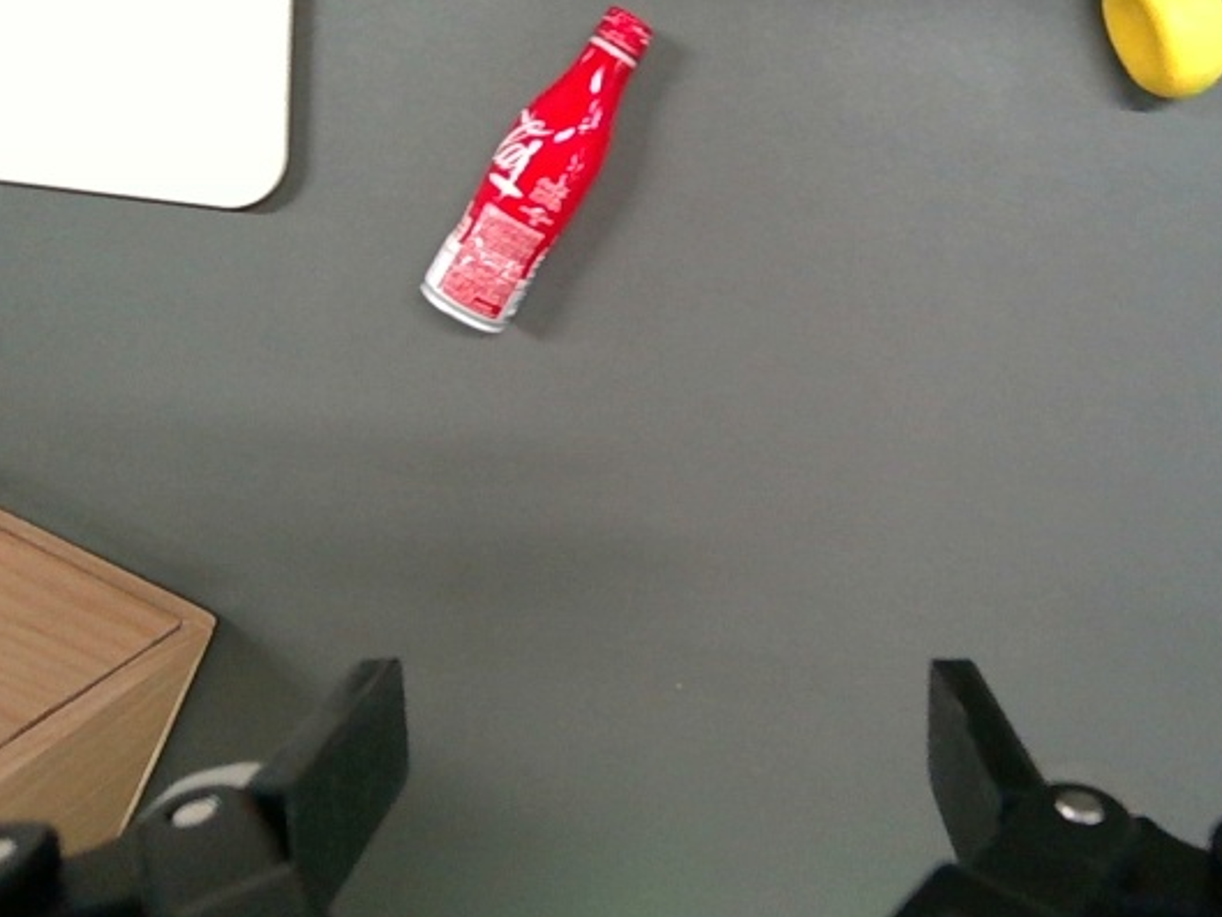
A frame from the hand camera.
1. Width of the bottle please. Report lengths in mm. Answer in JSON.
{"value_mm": 50}
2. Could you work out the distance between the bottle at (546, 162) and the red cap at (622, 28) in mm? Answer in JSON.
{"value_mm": 82}
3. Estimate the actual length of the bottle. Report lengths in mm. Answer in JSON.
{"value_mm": 187}
